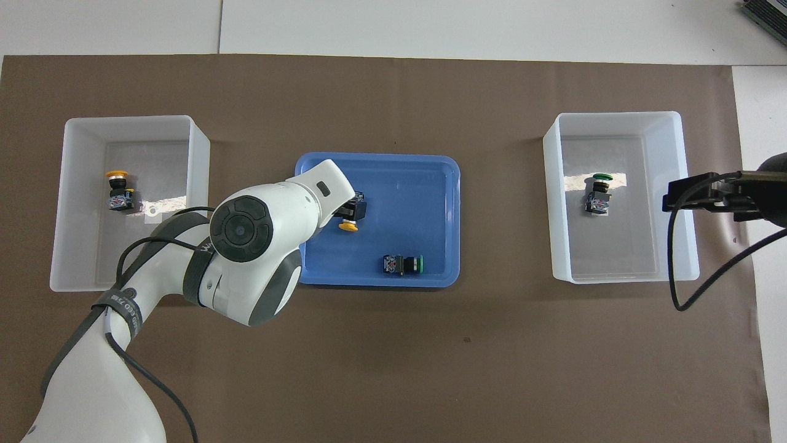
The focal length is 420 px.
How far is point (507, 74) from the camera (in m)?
0.929
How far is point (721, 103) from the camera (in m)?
0.925
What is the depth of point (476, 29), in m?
0.944
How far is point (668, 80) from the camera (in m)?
0.928
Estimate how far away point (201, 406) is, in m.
0.817
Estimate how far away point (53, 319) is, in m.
0.848
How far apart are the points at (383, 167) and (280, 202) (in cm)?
44.0
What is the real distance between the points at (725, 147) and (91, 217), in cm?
133.4
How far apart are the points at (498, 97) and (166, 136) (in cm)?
71.7
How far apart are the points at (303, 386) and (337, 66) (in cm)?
67.7
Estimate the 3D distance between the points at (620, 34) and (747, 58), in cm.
28.3
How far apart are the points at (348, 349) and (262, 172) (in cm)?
40.9
